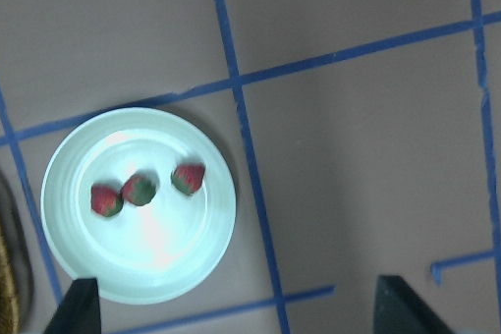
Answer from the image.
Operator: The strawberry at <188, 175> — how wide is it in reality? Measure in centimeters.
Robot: My estimate is 3.1 cm.
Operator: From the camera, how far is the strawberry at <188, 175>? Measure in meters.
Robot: Close to 0.449 m.
